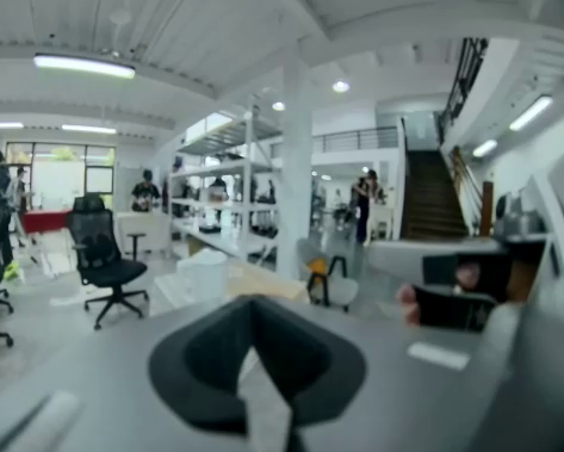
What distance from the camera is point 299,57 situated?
146.2cm

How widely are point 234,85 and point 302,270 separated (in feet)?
8.468

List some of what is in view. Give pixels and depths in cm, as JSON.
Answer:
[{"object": "kettle", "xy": [206, 272], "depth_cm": 56.7}]

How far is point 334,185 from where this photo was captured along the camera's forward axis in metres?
7.895

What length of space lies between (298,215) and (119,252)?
1.903 metres

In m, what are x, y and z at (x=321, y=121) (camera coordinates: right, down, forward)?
(1.917, -4.676, 7.376)

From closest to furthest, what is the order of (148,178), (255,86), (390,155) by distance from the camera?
(255,86)
(148,178)
(390,155)

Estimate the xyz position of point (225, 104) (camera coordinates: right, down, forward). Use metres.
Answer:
(-0.864, -1.995, 2.443)

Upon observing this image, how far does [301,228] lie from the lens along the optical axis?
1.836 meters

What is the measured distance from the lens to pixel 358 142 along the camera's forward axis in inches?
265.76

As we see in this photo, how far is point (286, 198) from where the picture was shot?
177.3 cm

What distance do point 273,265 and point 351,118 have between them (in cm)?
739.6

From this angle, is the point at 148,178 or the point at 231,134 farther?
the point at 148,178

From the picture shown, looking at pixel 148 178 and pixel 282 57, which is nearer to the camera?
pixel 282 57

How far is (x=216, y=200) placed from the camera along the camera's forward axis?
2.493m

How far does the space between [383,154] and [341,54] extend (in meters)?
6.044

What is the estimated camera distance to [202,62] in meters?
1.617

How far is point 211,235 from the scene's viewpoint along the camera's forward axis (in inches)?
80.87
